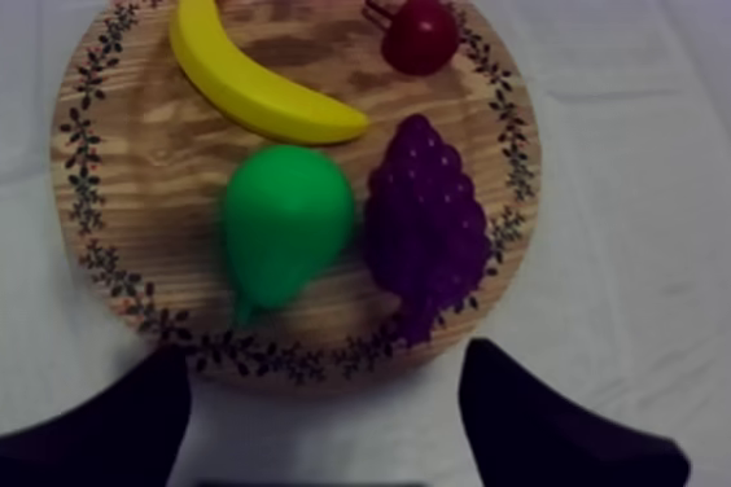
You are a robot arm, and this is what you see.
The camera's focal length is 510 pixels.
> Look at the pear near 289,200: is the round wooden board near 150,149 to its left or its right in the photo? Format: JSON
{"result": "left"}
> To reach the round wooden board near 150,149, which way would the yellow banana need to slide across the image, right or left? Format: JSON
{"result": "left"}
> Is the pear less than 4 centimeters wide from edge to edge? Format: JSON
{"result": false}
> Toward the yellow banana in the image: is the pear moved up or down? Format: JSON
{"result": "up"}
